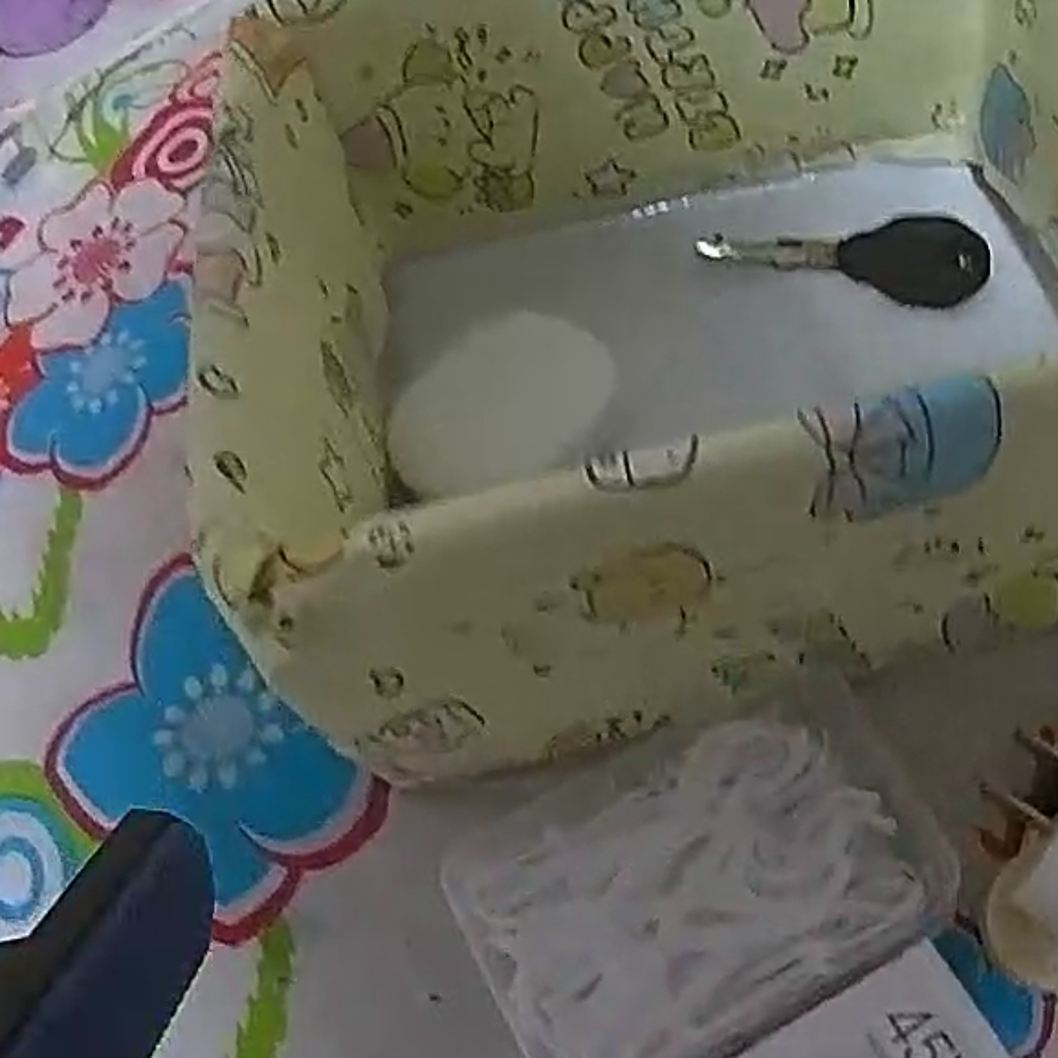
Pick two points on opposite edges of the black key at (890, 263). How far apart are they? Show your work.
Actual span ~ 7.2 cm
Edge pixels: (716, 263), (992, 263)
Span in the image = 992 - 716 = 276 px
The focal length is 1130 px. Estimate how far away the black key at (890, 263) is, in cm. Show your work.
Distance = focal length * actual span / span in the image = 1130 * 7.2 / 276 = 29.5 cm
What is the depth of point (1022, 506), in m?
0.174
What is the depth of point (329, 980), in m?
0.210
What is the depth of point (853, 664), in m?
0.217
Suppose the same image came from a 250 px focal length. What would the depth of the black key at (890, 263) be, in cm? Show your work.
Distance = focal length * actual span / span in the image = 250 * 7.2 / 276 = 6.5 cm
